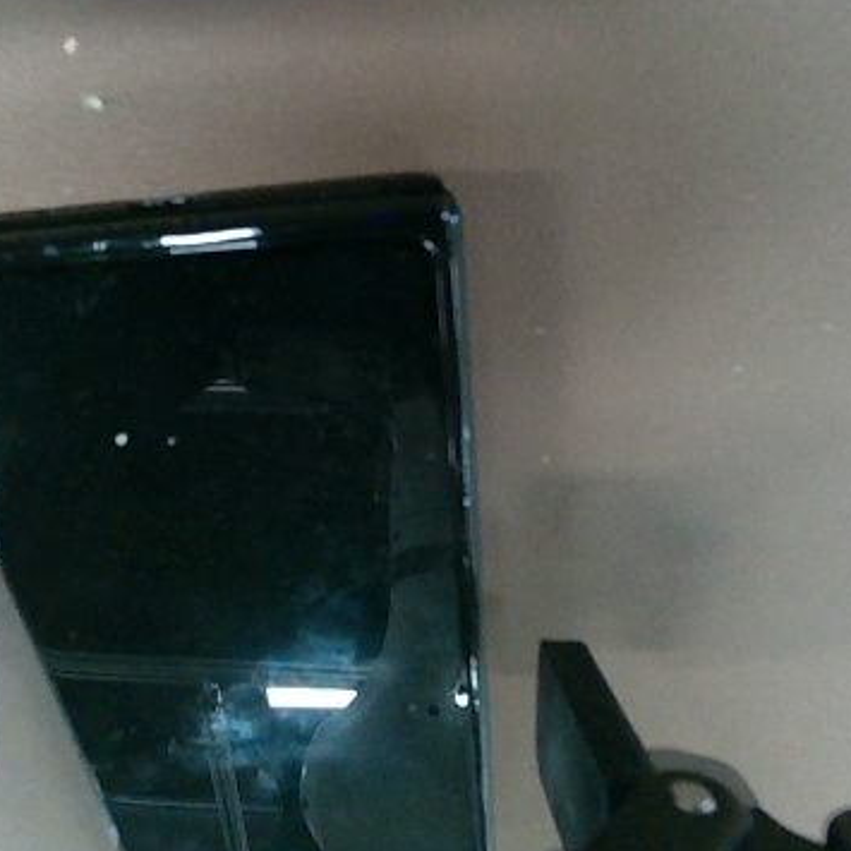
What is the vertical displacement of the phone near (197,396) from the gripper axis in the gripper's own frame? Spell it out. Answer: Up five centimetres.
